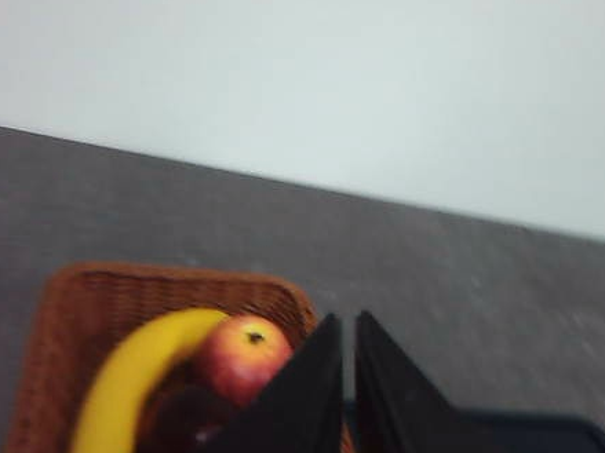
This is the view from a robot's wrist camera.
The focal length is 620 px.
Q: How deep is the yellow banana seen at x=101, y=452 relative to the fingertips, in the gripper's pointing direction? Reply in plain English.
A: To be level with the yellow banana seen at x=101, y=452, the gripper must still advance 17.4 cm.
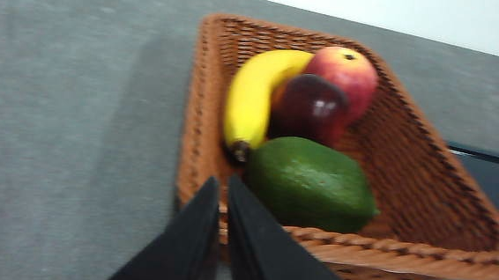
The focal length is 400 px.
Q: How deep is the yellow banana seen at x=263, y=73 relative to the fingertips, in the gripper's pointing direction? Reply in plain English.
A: To be level with the yellow banana seen at x=263, y=73, the gripper must still advance 23.5 cm.
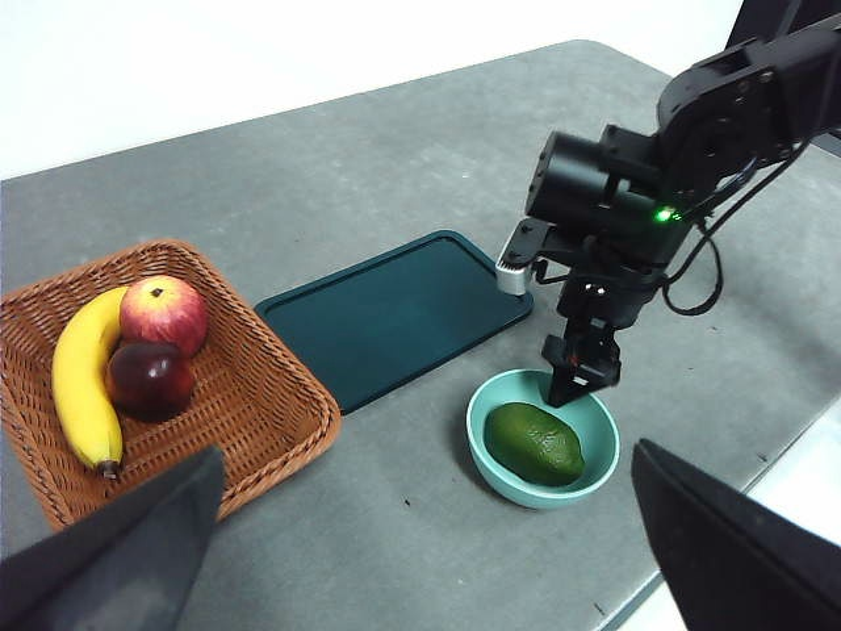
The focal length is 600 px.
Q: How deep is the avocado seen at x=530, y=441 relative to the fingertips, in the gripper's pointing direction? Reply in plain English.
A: To be level with the avocado seen at x=530, y=441, the gripper must still advance 30.4 cm.
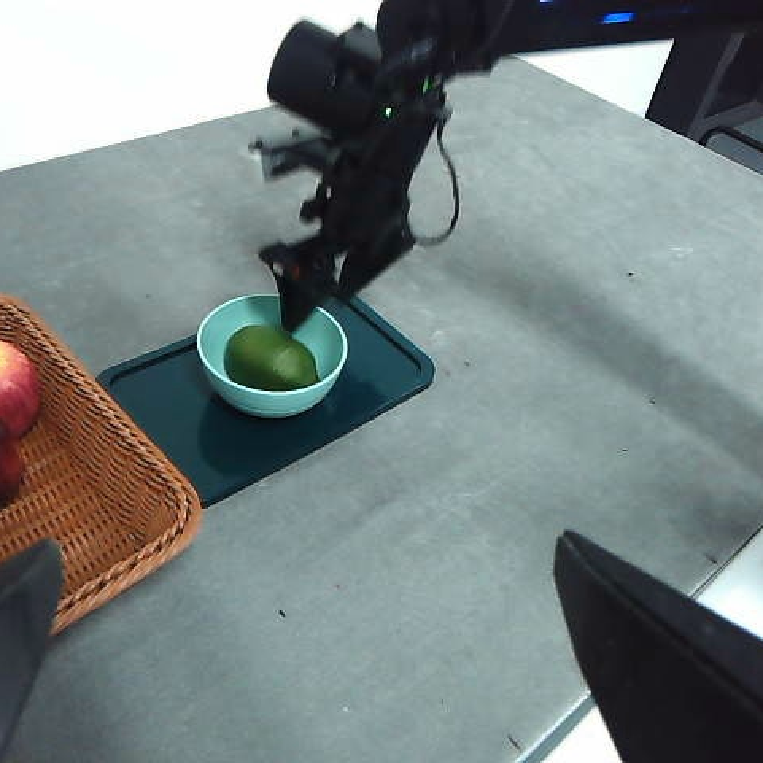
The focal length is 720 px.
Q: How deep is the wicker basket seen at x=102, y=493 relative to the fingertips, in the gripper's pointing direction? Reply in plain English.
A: To be level with the wicker basket seen at x=102, y=493, the gripper must still advance 34.8 cm.
